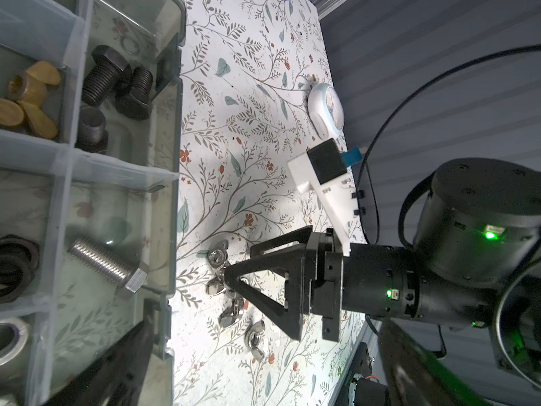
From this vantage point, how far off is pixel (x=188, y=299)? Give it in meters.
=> 0.215
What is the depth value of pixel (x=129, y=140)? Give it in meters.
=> 0.190
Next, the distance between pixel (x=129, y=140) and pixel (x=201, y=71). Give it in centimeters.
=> 12.4
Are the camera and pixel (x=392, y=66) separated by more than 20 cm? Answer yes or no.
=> Yes.
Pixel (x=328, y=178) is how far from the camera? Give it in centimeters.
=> 19.1
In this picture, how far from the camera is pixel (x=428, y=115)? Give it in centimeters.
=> 52.1
